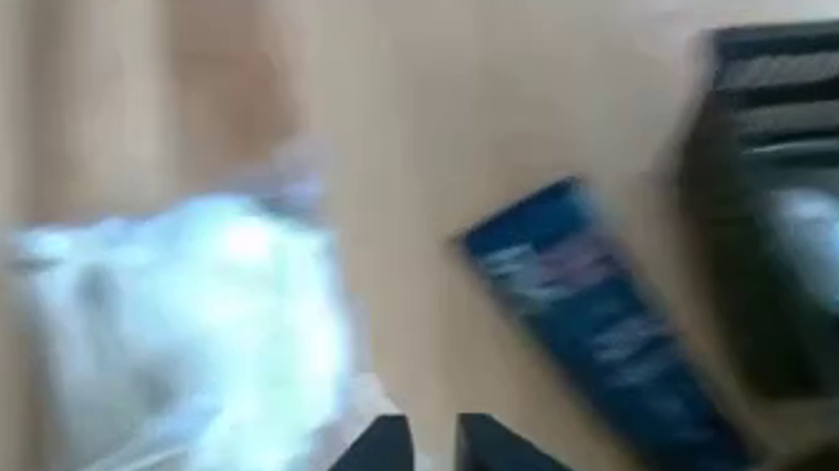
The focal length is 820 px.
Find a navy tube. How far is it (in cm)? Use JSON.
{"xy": [603, 363], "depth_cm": 23.6}
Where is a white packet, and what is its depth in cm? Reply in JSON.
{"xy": [205, 363], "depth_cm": 20.3}
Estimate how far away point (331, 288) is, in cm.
24.1
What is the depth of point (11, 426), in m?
0.214
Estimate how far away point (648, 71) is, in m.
0.286
